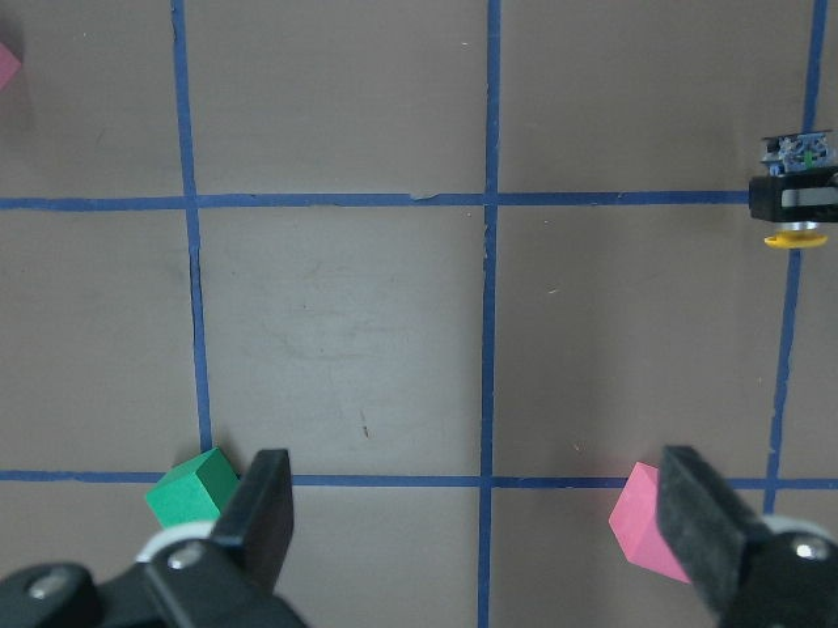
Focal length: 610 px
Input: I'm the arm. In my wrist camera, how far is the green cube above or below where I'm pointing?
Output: 16.7 centimetres down
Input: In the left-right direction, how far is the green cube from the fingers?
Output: 20.3 centimetres left
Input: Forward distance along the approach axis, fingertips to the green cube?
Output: 28.7 centimetres
